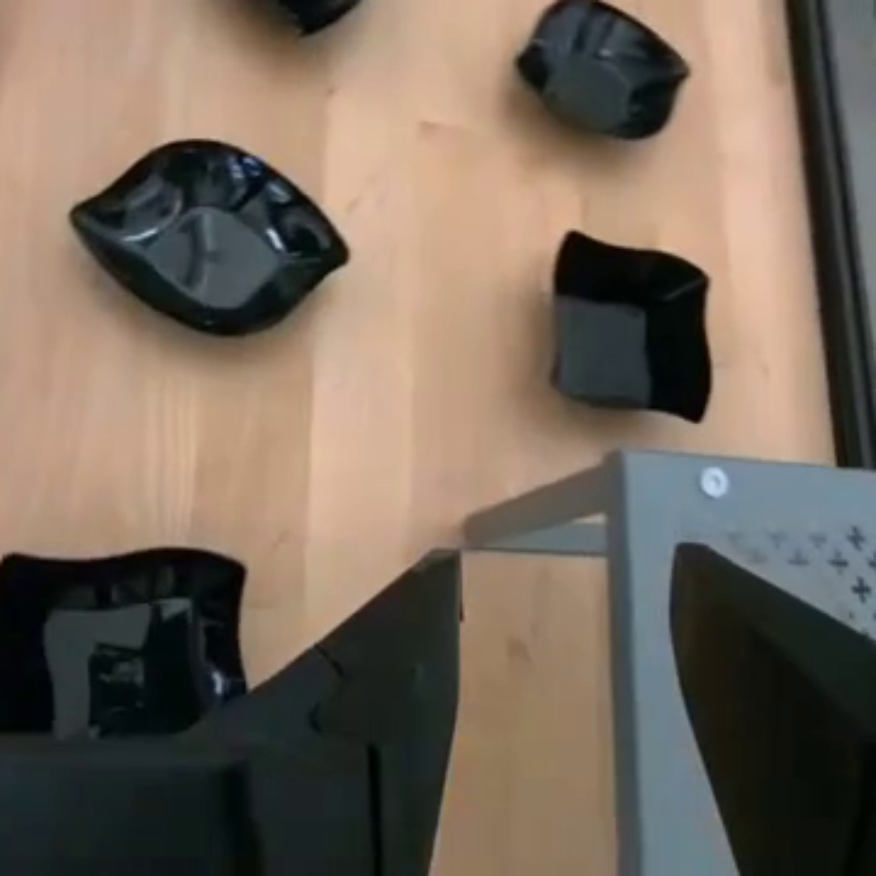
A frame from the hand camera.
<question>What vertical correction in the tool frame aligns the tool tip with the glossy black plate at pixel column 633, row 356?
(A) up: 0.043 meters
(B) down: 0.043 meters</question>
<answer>B</answer>
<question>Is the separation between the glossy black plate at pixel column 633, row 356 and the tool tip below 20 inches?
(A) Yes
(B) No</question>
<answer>A</answer>
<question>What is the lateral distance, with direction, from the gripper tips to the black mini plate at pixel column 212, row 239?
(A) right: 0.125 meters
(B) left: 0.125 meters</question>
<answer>B</answer>
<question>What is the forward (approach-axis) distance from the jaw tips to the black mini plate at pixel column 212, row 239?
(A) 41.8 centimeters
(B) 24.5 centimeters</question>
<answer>B</answer>
